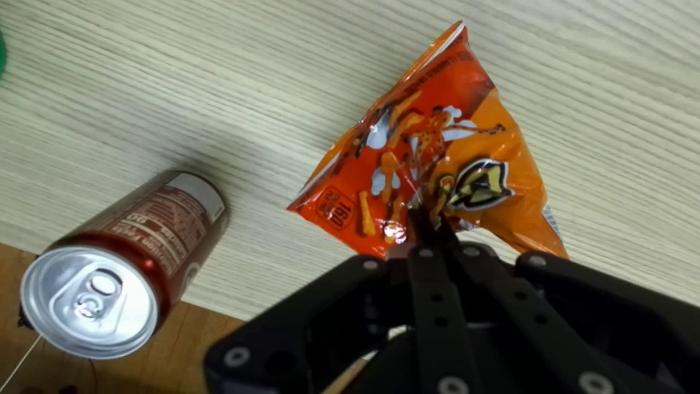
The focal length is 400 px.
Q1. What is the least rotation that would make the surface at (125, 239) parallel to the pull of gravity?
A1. approx. 5°

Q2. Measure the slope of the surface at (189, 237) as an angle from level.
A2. approx. 89°

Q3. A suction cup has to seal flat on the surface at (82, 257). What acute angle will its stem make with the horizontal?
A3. approx. 87°

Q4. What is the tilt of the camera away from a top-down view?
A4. approx. 21°

